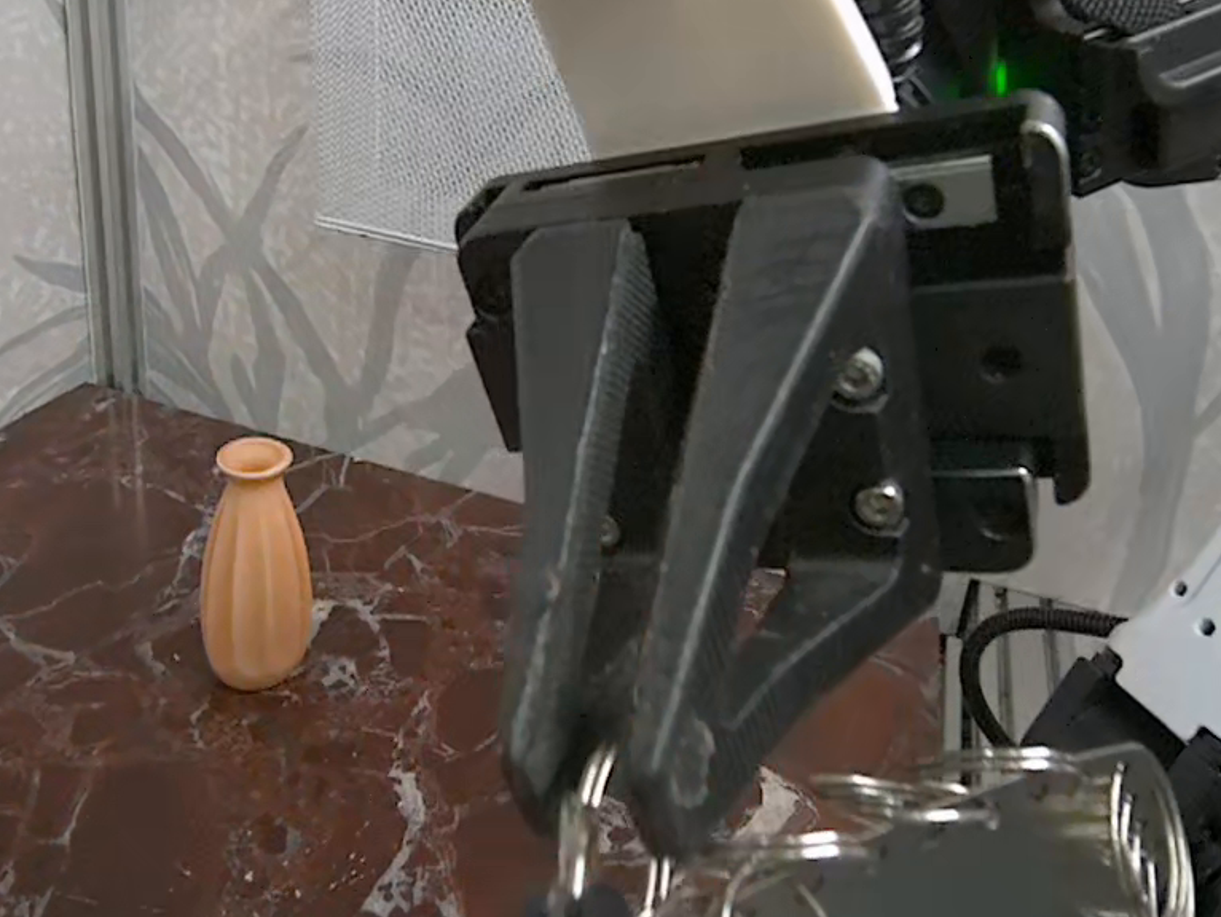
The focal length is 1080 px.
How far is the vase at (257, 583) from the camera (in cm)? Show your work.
Real size ≈ 13.1 cm
Edges: (257, 437), (257, 688)
Apparent size = 688 − 437 = 251 px
Distance = focal length × real size ÷ apparent size = 1080 × 13.1 ÷ 251 = 56.4 cm
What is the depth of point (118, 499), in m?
0.759
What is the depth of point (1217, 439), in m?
0.692
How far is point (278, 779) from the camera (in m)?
0.548
